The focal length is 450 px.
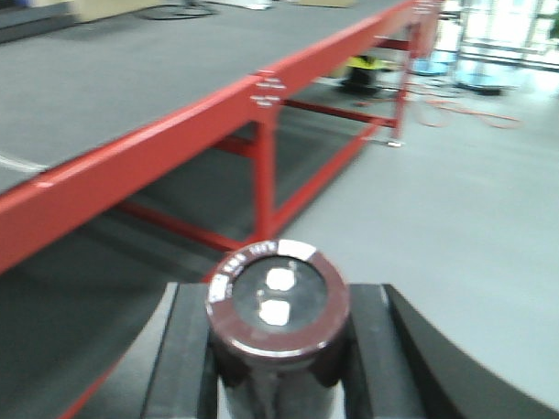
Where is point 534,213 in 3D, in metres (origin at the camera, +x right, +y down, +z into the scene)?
(1.072, 0.016, 1.924)

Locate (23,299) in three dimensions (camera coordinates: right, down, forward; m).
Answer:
(-0.881, 0.310, 1.584)

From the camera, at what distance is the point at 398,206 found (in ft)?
6.565

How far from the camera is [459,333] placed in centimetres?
143.5

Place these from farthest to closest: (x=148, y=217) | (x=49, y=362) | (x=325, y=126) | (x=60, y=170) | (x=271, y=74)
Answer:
(x=325, y=126) → (x=148, y=217) → (x=49, y=362) → (x=271, y=74) → (x=60, y=170)

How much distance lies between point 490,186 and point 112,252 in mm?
1681

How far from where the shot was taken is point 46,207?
0.669m

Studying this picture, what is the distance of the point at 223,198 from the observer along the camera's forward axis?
6.882 ft

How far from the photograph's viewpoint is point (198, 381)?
90 millimetres

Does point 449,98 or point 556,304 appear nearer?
point 556,304

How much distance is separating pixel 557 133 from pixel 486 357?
67.00 inches

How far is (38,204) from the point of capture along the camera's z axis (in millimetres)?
658

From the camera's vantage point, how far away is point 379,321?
0.341 feet

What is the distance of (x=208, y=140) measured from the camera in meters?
0.932

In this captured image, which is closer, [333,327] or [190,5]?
[333,327]

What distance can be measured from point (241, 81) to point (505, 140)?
1983 mm

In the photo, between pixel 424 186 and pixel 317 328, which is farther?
pixel 424 186

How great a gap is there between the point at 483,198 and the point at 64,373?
175.7cm

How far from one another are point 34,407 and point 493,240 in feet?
5.408

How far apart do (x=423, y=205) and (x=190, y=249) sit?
102.4 cm

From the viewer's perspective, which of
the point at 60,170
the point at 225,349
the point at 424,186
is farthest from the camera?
the point at 424,186

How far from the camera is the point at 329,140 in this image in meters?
2.542

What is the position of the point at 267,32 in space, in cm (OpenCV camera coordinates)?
(-3.9, -56.5, 142.6)
